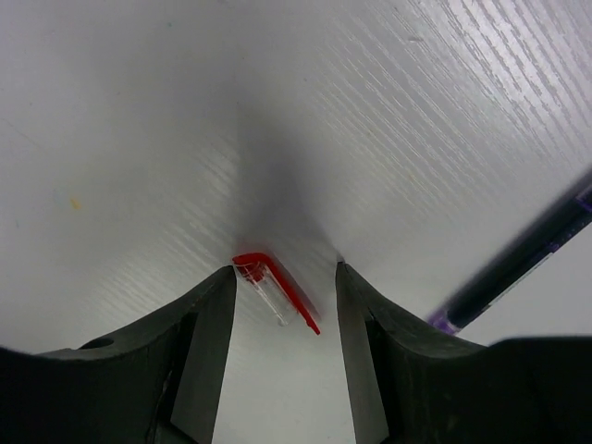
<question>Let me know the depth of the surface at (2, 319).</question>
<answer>18.1 cm</answer>
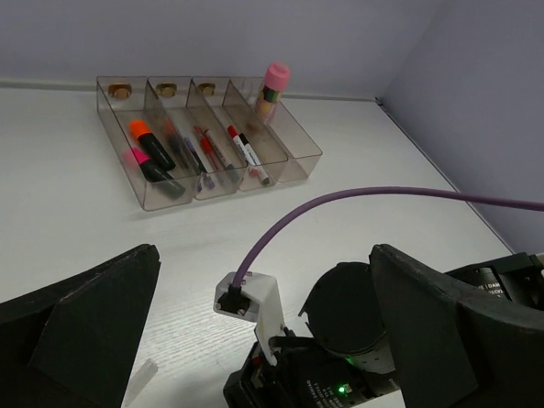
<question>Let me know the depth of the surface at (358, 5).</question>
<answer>77.6 cm</answer>
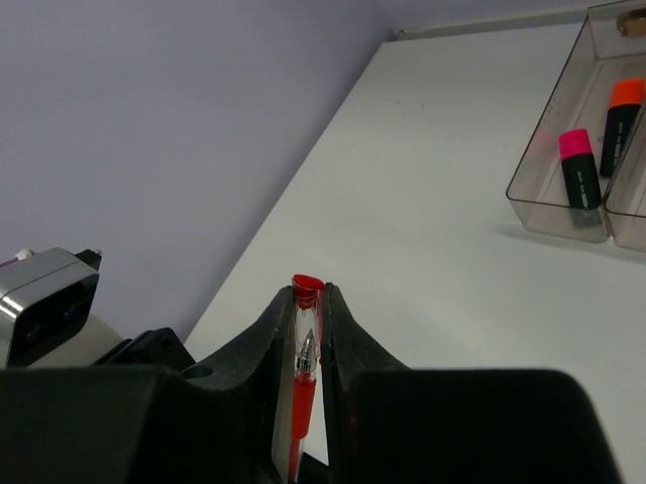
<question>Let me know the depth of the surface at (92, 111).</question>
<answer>50.9 cm</answer>
